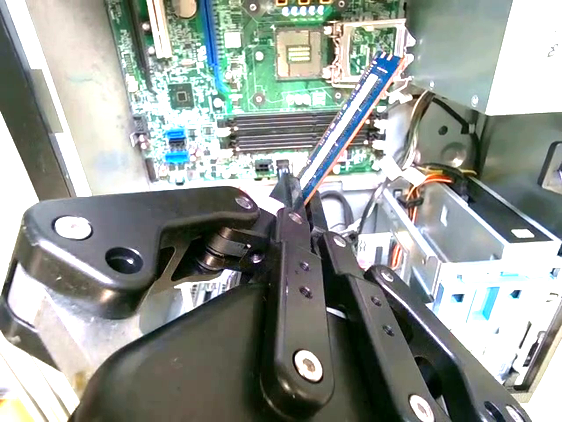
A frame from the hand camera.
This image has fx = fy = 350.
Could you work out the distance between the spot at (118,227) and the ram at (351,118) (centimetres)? Roughly 10.2 centimetres
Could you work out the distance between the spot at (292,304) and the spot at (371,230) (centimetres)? Roughly 35.1 centimetres
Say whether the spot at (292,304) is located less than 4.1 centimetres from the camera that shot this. Nope
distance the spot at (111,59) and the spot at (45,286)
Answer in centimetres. Roughly 29.0 centimetres
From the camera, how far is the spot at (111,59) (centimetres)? Roughly 29.5 centimetres
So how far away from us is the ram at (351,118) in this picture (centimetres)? Roughly 14.2 centimetres
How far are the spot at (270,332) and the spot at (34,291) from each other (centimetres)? Roughly 4.6 centimetres
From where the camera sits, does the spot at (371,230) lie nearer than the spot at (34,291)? Nope
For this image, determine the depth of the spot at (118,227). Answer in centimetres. Roughly 7.3 centimetres
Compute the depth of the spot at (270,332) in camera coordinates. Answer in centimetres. Roughly 7.1 centimetres
